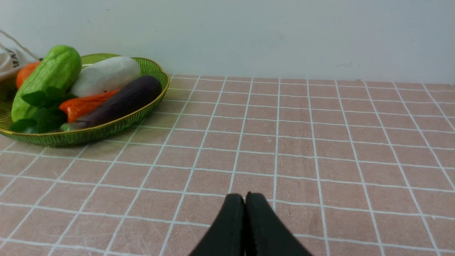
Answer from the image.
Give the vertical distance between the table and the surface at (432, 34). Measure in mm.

77

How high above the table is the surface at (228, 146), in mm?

0

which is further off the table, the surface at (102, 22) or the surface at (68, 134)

surface at (102, 22)

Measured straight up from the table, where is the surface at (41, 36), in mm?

73

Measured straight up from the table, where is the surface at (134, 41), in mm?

64

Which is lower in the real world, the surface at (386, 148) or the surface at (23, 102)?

surface at (386, 148)

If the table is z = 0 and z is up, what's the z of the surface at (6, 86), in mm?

53

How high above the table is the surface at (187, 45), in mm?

59

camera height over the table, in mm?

246

